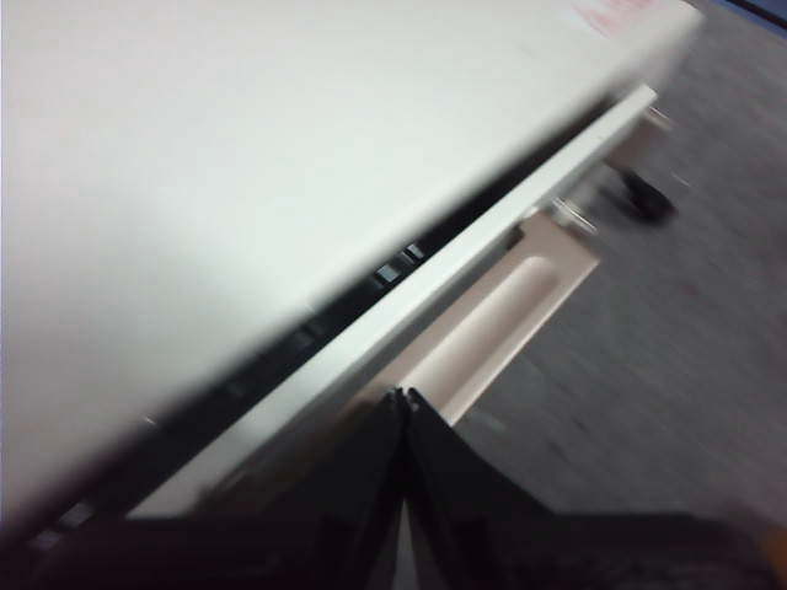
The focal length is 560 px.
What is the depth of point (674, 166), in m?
0.52
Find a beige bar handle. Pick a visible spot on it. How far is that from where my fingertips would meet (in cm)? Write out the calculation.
Where the fingertips would meet: pixel (407, 429), depth ≈ 12.3 cm
Beige bar handle: pixel (469, 344), depth ≈ 15.3 cm
Forward = object depth - fingertip depth = 15.3 - 12.3 = 3.0 cm
Right of the fingertips ≈ 1.7 cm
Down from the fingertips ≈ -1.6 cm
Distance = √(forward² + right² + down²) = √(3.0² + 1.7² + (-1.6)²) = 3.8 cm
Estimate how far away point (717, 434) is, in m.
0.37
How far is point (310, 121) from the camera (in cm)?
17.3
